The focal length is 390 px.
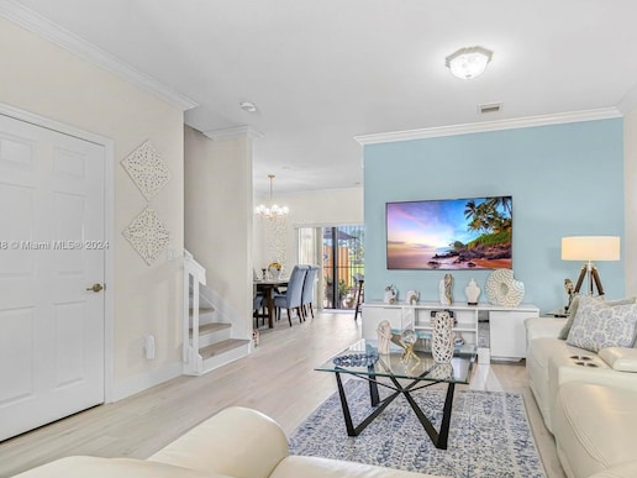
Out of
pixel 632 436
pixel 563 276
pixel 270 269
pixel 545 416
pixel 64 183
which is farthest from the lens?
pixel 270 269

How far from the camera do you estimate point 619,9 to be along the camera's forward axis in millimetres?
2292

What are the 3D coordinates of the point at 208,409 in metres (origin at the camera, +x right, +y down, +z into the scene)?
(-0.80, 1.25, 2.90)

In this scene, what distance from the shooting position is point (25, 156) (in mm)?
2649

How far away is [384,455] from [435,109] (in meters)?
3.23

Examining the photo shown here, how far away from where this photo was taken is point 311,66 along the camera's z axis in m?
3.12

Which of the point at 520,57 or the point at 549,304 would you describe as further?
the point at 549,304

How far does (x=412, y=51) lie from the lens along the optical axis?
2.85m

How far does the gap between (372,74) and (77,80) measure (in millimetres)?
2215

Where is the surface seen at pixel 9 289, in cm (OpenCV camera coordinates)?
(-189, 31, 253)

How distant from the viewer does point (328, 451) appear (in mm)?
2170

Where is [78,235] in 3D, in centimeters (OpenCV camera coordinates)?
(-172, -3, 294)

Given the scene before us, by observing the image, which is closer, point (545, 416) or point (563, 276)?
point (545, 416)

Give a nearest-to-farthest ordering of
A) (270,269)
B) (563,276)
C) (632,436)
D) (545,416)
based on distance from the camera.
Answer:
(632,436) < (545,416) < (563,276) < (270,269)

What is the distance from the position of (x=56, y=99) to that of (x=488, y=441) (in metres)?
3.58

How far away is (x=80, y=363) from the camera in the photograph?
292 cm

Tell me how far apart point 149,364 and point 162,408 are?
2.06 feet

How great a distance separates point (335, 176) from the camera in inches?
277

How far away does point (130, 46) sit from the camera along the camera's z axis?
2940 mm

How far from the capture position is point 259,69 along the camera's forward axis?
3.21 metres

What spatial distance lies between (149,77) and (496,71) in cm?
288

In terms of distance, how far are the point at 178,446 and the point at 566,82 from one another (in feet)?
12.7

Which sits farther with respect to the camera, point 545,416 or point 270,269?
point 270,269
